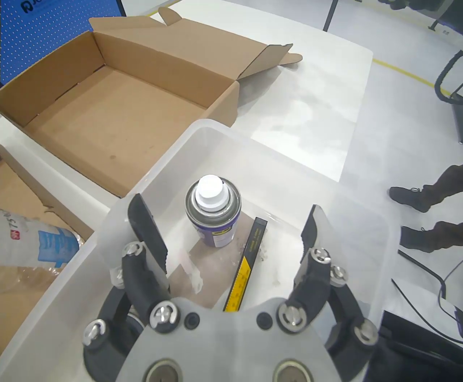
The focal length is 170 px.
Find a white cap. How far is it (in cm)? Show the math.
Location: (212, 194)
Endpoints: (199, 180), (222, 207)
Apparent size = √((222 − 199)² + (207 − 180)²) = 35 px
True size ≈ 2.4 cm
Distance from the camera = focal length × true size ÷ apparent size = 170 × 2.4 ÷ 35 = 11.7 cm
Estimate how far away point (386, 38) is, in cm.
205.4
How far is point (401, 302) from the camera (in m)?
0.585
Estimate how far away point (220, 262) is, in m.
0.203
